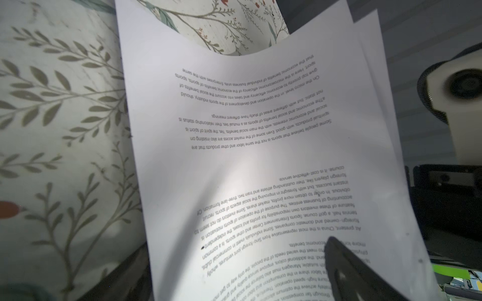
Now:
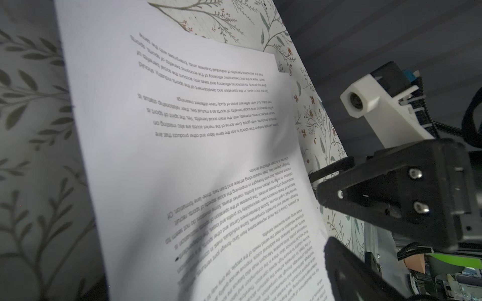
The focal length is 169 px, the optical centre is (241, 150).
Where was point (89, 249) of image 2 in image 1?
[111, 241]
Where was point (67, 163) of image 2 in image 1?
[94, 159]
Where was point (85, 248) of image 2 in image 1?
[108, 239]
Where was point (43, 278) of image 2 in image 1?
[71, 265]
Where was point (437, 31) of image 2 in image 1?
[434, 51]
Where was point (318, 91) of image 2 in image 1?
hidden
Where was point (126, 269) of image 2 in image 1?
moved
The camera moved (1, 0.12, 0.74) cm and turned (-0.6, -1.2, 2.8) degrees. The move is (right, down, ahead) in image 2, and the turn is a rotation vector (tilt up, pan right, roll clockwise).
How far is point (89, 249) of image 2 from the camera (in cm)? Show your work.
In image 1: (111, 241)
Lens distortion: small, but non-square pixels can throw off triangulation
Estimated depth ≈ 8.0 cm
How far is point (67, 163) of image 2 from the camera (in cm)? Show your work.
In image 1: (94, 159)
Lens distortion: small
With the camera's turn undone = (94, 159) rotated by (0.6, 1.2, -2.8) degrees = (101, 164)
Shift in x = 101 - 67 = 34 px
Pixels from centre = 101 - 241 = -140 px
Depth = (focal length × move right - pixels from centre × move ahead) / shift = (169 × 1 - (-140) × 0.74) / 34 = (169 - (-103.6)) / 34 = 272.6 / 34 = 8.0 cm
